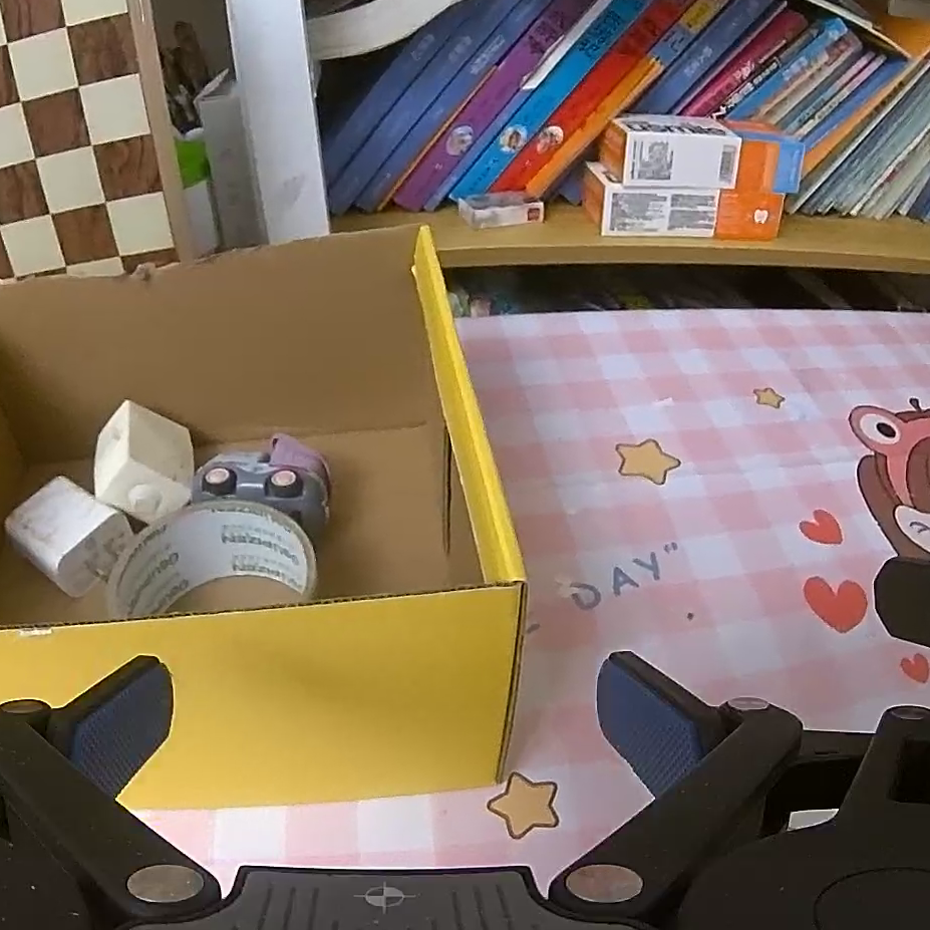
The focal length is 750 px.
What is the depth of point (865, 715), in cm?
25.6
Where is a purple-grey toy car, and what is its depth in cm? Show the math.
Location: (267, 489)
Edge pixels: (211, 458), (329, 497)
Apparent span = √((329 − 211)² + (497 − 458)²) = 124 px
Actual span ≈ 5.7 cm
Distance from the camera = focal length × actual span / apparent span = 750 × 5.7 / 124 = 34.5 cm
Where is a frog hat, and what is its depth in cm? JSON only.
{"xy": [927, 444], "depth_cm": 37.4}
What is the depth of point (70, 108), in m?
0.298
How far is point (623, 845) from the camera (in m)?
0.064
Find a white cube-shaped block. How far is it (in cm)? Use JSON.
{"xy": [138, 456], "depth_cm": 33.3}
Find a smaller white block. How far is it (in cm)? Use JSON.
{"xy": [61, 532], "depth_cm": 32.2}
